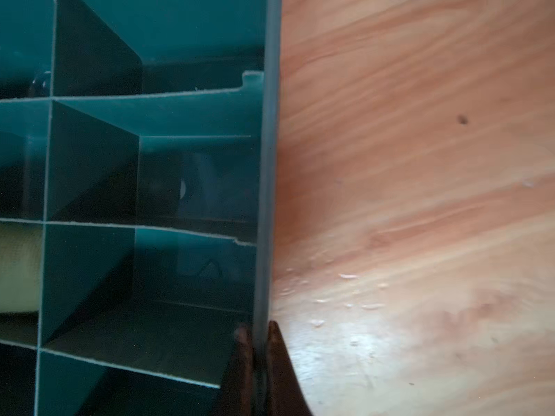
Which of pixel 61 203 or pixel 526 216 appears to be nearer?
pixel 61 203

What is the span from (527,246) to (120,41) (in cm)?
27.8

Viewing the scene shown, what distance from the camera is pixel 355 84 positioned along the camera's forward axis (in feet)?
0.519

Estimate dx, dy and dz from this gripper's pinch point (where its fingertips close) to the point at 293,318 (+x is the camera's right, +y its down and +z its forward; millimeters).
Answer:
(19, 23, 68)

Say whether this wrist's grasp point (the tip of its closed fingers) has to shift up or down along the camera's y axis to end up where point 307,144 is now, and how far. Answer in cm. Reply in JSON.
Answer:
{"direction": "up", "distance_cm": 8.9}

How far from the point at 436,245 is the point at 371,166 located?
0.198 feet

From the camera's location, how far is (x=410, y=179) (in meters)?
0.155

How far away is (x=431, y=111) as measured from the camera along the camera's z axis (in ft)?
0.504

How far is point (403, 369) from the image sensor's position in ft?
0.513

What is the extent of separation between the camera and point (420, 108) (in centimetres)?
15.4

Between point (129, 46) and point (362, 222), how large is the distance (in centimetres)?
19.3

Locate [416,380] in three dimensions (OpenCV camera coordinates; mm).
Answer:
(86, 100, 156)

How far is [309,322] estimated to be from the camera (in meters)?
0.162

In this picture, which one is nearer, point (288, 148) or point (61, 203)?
point (61, 203)

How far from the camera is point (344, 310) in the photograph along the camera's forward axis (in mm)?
160

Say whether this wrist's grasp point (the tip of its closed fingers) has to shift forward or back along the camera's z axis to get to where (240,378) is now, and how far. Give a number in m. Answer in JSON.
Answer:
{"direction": "back", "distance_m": 0.029}

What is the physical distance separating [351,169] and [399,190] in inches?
1.26

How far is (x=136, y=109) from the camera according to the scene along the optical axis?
0.119m

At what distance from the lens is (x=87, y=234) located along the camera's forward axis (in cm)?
13.0

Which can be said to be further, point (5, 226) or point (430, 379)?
point (430, 379)

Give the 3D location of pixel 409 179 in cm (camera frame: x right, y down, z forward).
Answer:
(8.3, -1.7, 15.5)

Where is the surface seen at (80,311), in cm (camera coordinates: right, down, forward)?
(-11.6, 5.7, 12.9)

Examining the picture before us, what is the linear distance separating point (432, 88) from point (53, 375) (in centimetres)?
26.5

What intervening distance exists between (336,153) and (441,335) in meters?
0.124

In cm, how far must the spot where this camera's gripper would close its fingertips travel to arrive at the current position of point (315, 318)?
7.8
